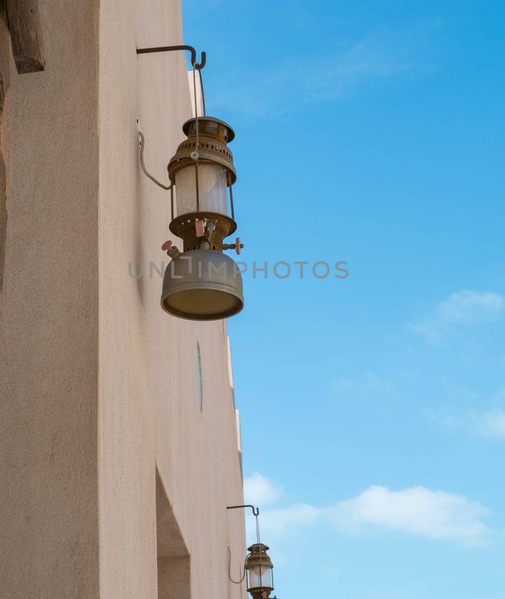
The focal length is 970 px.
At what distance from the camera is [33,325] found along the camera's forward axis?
9.52 feet

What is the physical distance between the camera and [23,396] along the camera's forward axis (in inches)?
111

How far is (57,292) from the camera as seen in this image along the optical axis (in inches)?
115

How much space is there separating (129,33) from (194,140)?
0.61 m

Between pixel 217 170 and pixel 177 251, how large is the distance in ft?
1.31

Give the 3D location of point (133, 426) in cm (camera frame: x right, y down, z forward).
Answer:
(-42, 44, 340)

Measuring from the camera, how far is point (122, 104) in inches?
144

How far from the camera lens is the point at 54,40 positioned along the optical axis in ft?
10.5

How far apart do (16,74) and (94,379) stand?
1074 millimetres

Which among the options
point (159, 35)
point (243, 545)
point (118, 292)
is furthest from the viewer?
point (243, 545)

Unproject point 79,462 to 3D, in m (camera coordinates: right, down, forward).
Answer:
(-0.49, 0.46, 2.74)

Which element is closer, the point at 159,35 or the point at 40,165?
the point at 40,165

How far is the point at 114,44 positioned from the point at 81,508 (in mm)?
1744

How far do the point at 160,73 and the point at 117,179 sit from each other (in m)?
2.10

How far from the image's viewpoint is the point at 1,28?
101 inches

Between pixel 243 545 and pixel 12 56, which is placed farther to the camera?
pixel 243 545

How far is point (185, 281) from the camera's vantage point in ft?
11.4

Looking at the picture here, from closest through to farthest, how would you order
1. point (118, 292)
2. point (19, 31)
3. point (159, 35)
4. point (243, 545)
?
point (19, 31)
point (118, 292)
point (159, 35)
point (243, 545)

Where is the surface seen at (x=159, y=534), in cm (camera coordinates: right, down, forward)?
(-46, 117, 486)

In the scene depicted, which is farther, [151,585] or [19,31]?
[151,585]

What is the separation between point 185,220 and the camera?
12.3 feet

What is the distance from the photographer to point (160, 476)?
4.11m

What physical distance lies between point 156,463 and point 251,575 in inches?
236
